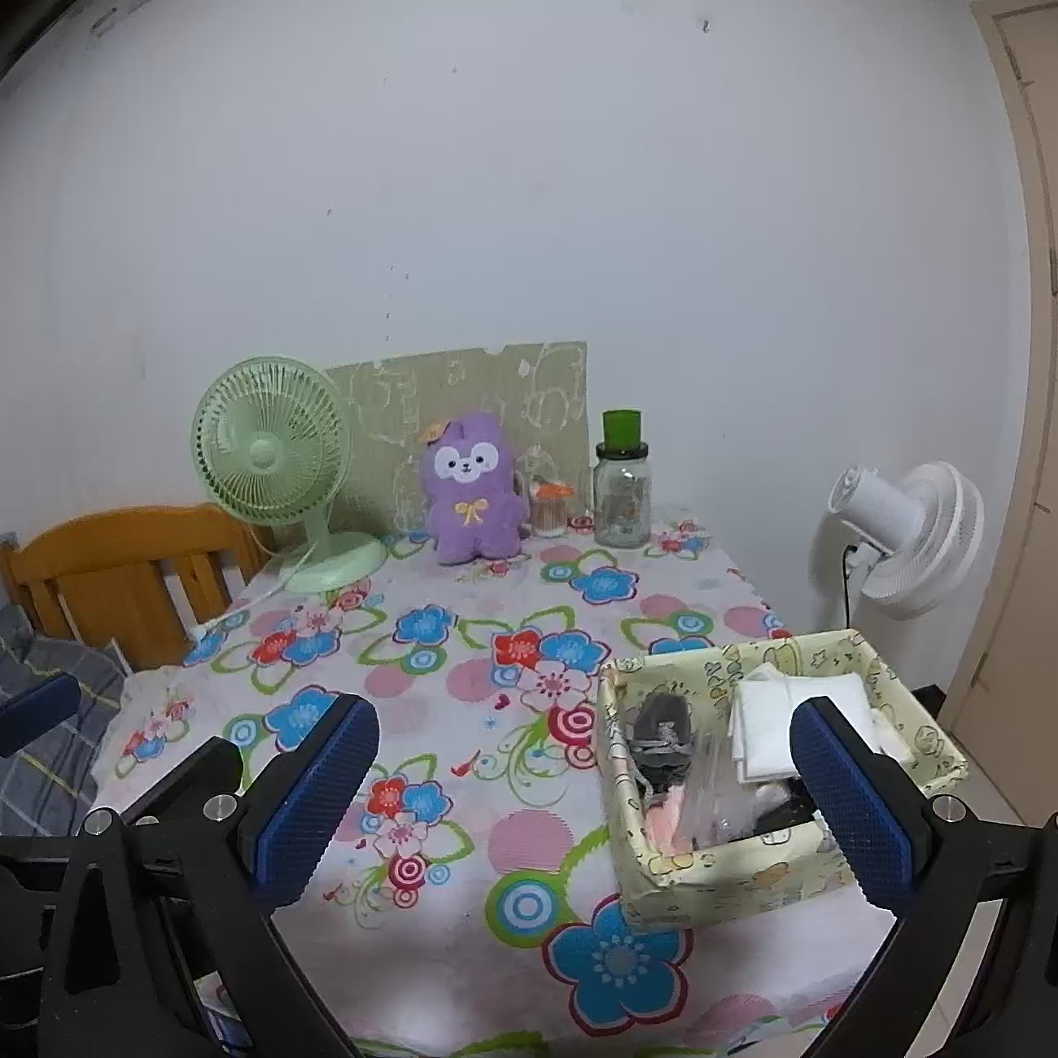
> After the purple plush toy and the white floor fan at (909, 538) trade places, the purple plush toy ends up on which side of where it started in the image, left or right?
Right
> To get the white floor fan at (909, 538) centred in the shot as soon as possible, should the camera turn left or right?
Right
> If a cloth were dragged sideways across the view toward the left, which would be the final one it met, the green lid or the green desk fan at (274, 456)?
The green desk fan
> An arm moving in from the image's left side grabs the first object it reaches horizontally. Which is it, the green lid or the green desk fan at (274, 456)?
The green desk fan
> If you swept your gaze across the photo from one side edge to the other, which edge, left or right, should you start from to reach the yellow patterned fabric box at (913, 737) as late as possible?
Left
